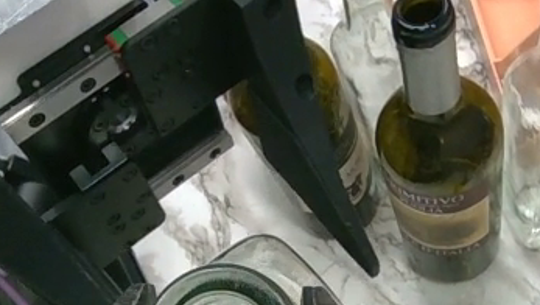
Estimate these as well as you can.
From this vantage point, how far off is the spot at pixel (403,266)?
55.6 centimeters
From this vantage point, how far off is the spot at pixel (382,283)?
55.5 centimeters
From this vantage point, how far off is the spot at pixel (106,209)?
26.1 centimeters
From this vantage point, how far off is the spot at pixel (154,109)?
24.0 centimeters
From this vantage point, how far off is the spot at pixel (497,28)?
61.7 centimeters
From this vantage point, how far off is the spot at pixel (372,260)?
26.7 centimeters
